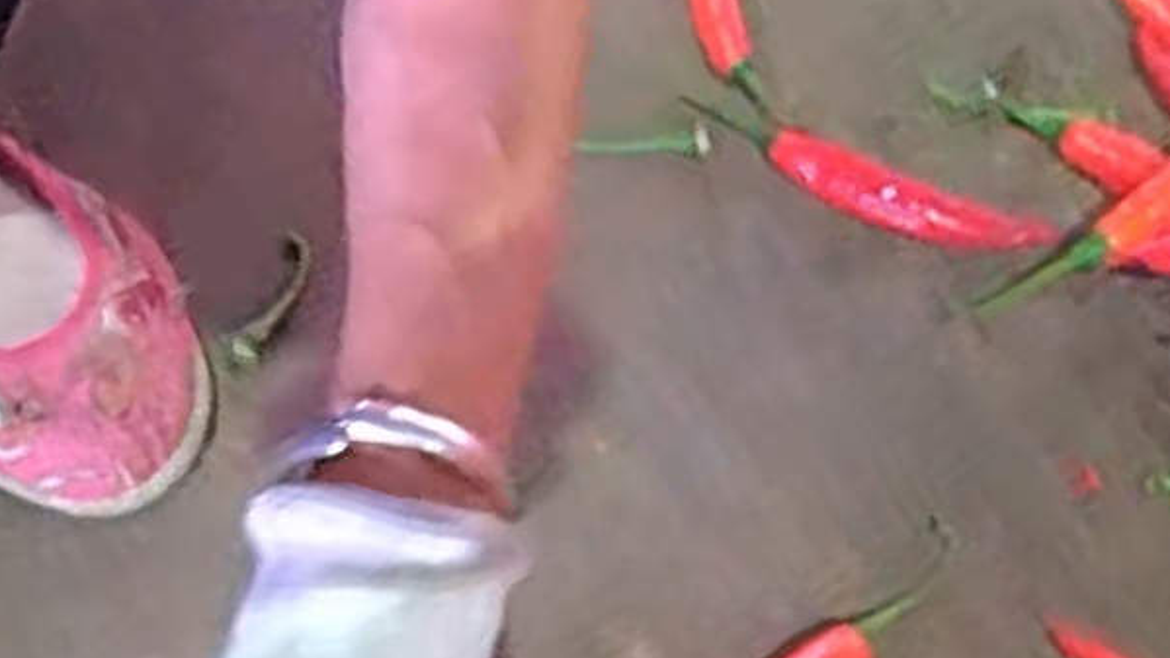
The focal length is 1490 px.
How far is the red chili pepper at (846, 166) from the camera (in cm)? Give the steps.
Edges: (683, 98), (1052, 243)
Actual size ≈ 14.5 cm
Apparent size = √((1052 - 683)² + (243 - 98)²) = 396 px
Distance = focal length · actual size / apparent size = 1490 · 14.5 / 396 = 54.6 cm
